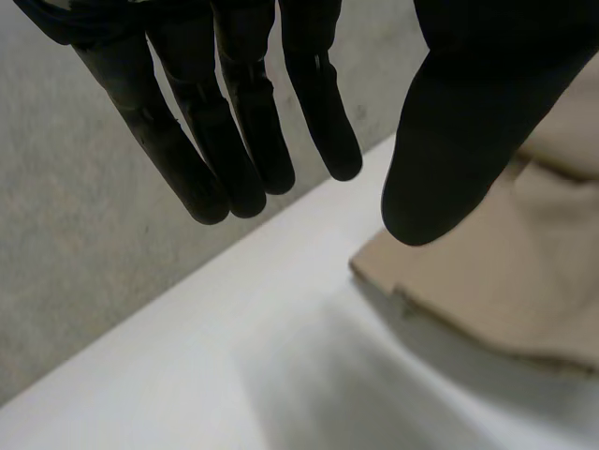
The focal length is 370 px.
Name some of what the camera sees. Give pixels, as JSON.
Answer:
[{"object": "trousers", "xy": [505, 280]}]

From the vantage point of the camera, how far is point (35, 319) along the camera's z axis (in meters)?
0.540

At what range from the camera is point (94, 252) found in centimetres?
54.8

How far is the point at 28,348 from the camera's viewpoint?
1.800 ft

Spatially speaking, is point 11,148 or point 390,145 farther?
point 390,145

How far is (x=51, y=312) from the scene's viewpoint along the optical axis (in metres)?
0.546

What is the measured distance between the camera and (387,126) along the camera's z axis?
2.291 ft

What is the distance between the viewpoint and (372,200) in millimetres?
522

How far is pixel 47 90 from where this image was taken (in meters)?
0.460

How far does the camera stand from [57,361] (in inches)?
22.43

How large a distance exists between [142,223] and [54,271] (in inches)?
5.47

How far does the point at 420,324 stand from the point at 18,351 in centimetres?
58.2

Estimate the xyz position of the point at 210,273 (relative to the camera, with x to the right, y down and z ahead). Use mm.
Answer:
(-134, 67, 547)

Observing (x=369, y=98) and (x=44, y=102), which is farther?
(x=369, y=98)

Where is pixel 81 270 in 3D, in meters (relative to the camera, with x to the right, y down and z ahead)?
(-0.328, 0.064, 0.547)

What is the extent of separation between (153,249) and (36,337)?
0.213 m

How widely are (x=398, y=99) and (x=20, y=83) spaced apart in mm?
584
